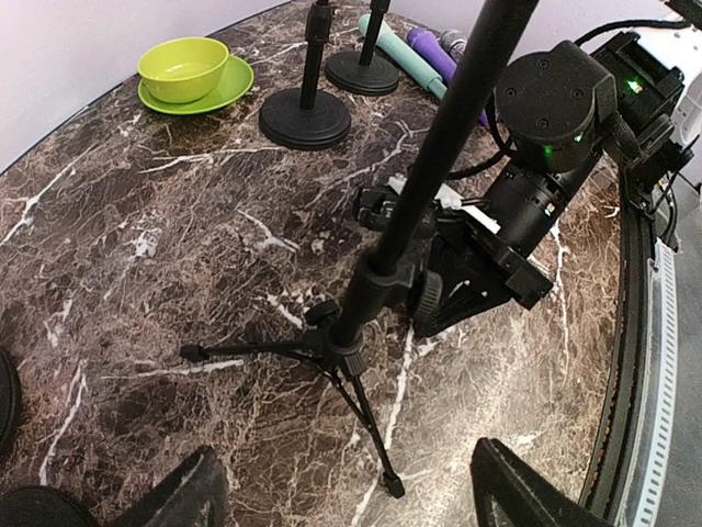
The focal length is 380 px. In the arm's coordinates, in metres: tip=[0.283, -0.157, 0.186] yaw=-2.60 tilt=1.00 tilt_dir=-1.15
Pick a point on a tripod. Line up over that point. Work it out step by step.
Tripod: pixel (384, 280)
Where the gripper would land: (304, 473)
Offset right in the picture ~ 0.019 m
Offset up in the picture ~ 0.072 m
Picture right, in the arm's axes = (cos(yaw), sin(yaw)) = (cos(-2.60), sin(-2.60)) = (-0.857, -0.516)
Picture up, in the arm's axes = (-sin(yaw), cos(yaw)) = (0.516, -0.857)
Move = offset right * picture right + offset up * picture up = 0.019 * (-0.857, -0.516) + 0.072 * (0.516, -0.857) = (0.021, -0.072) m
Goal = tip + move = (0.283, -0.157) + (0.021, -0.072) = (0.304, -0.229) m
Length of the move = sqrt(0.021**2 + (-0.072)**2) = 0.075 m
Lined up before moving (within 0.02 m)? 0.075 >= 0.02, so no
